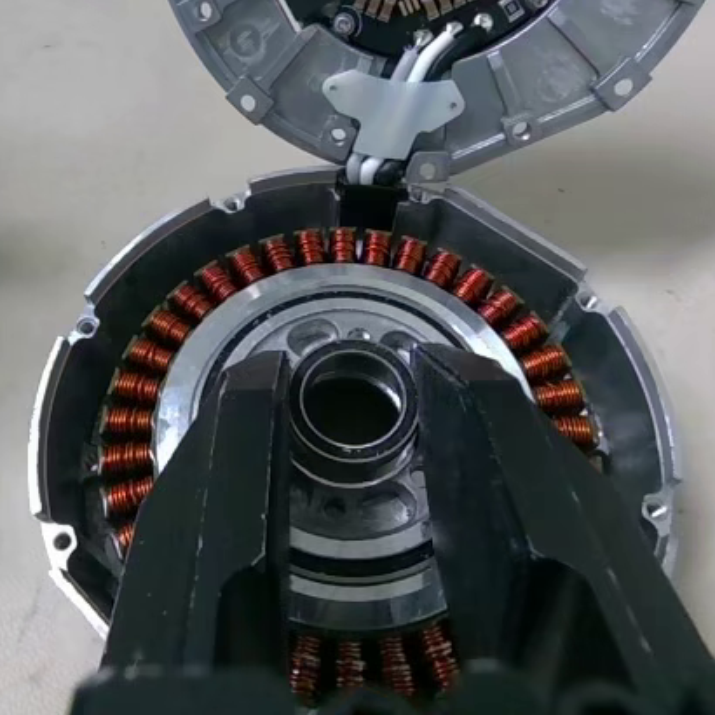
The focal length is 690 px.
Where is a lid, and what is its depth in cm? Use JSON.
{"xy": [436, 25], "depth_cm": 10.9}
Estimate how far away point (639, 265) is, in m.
0.142
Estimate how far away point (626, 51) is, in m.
0.107
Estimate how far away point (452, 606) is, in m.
0.080
